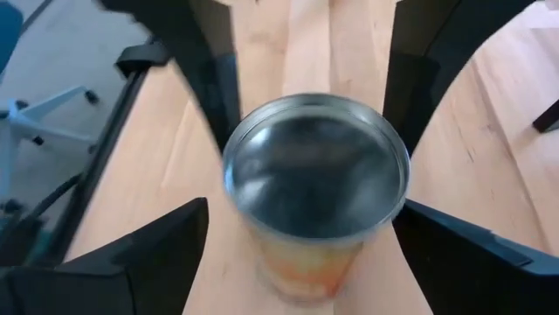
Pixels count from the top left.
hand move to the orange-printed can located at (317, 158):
Right by 0.3cm, up by 2.1cm, back by 0.4cm.
